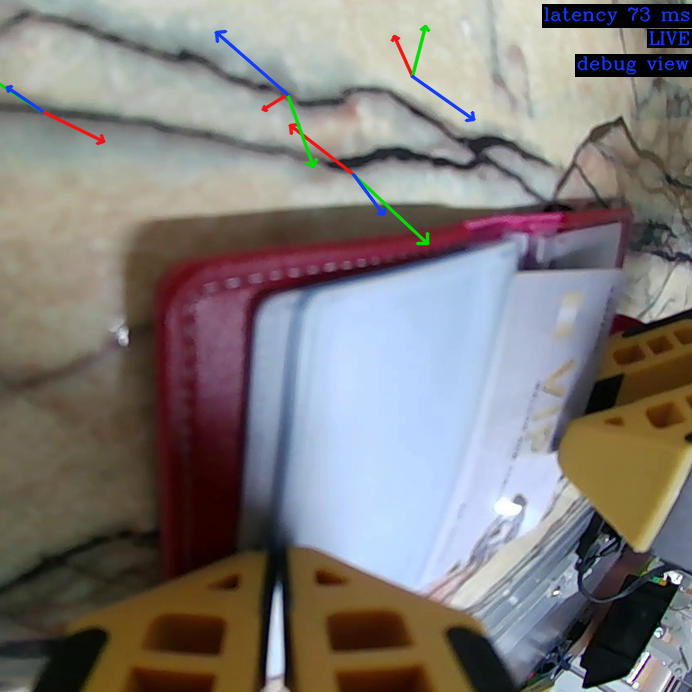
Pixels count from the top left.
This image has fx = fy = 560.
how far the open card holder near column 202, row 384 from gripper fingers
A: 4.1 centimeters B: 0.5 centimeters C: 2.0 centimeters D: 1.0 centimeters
A
